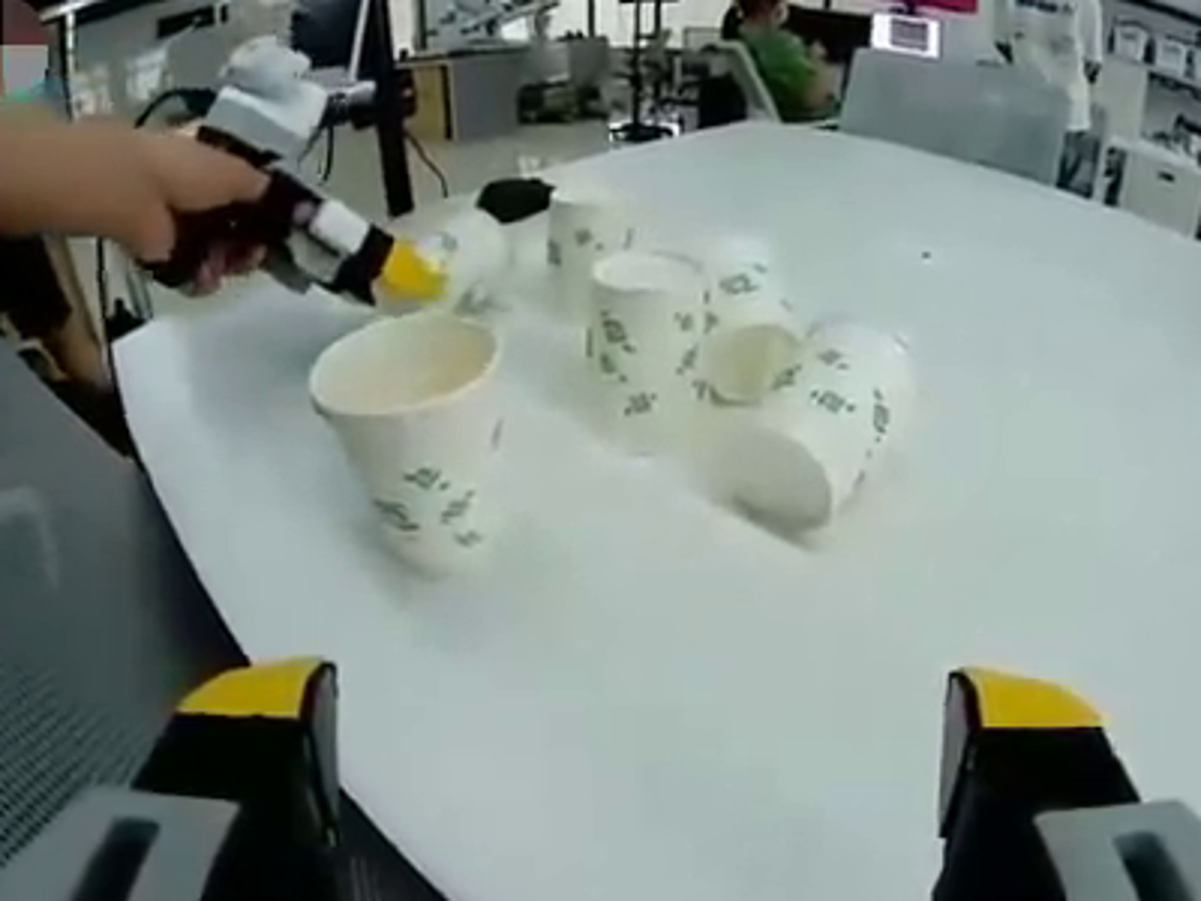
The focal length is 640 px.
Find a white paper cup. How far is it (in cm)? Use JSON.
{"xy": [797, 461], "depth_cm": 24.5}
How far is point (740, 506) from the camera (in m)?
0.284
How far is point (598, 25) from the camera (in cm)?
504.7
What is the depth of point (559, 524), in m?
0.275
